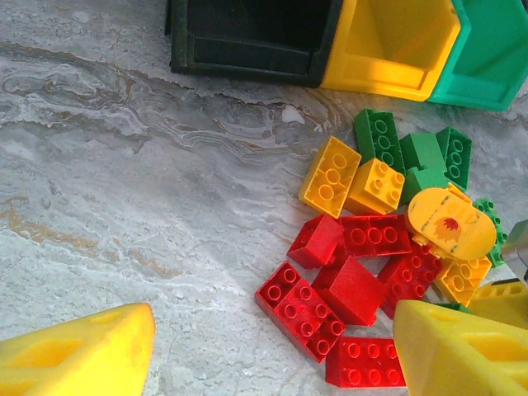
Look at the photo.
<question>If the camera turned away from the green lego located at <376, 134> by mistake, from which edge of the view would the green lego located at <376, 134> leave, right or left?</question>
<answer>Right.</answer>
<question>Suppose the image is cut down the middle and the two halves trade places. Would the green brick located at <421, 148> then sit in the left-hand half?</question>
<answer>Yes.</answer>
